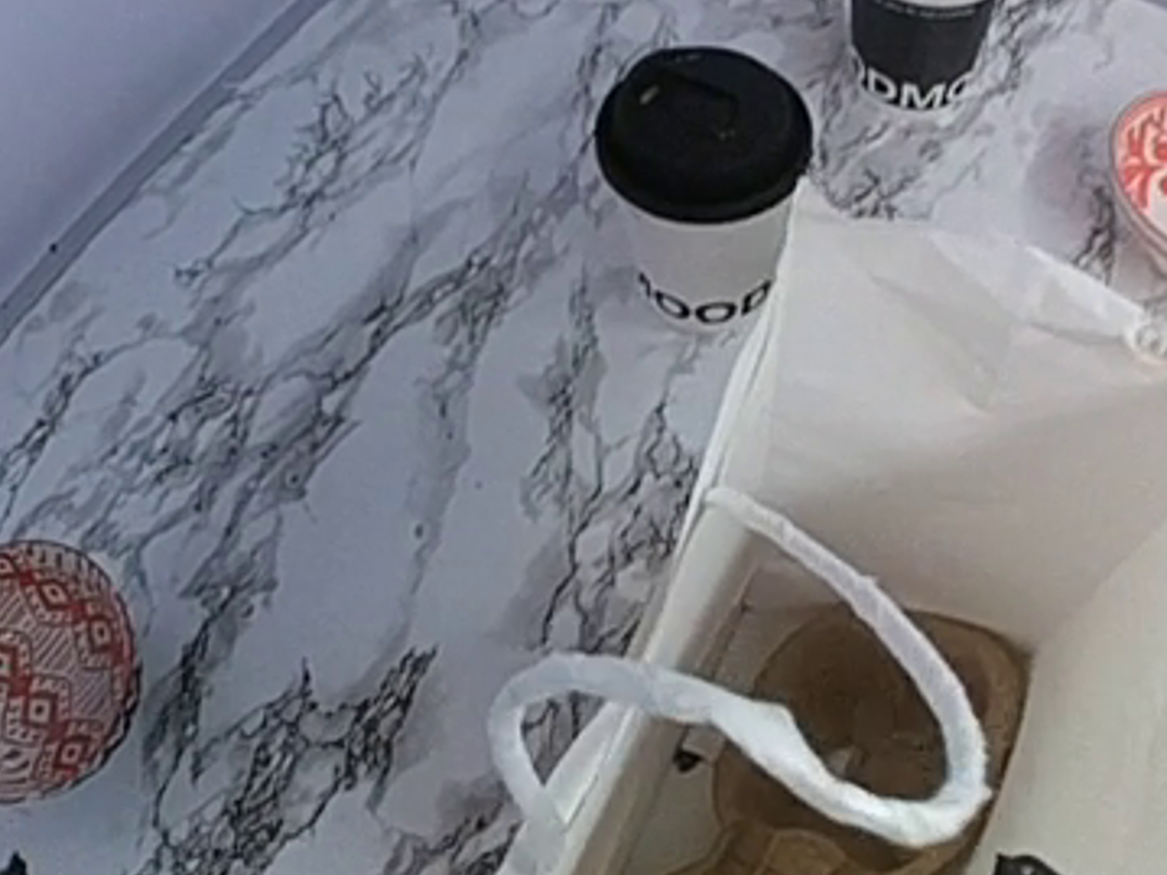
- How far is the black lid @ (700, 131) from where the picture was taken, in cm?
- Approx. 42.0 cm
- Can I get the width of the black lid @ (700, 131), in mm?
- Approx. 86 mm
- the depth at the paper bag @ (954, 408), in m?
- Approx. 0.243 m
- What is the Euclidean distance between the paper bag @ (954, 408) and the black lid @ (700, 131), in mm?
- Approx. 207 mm
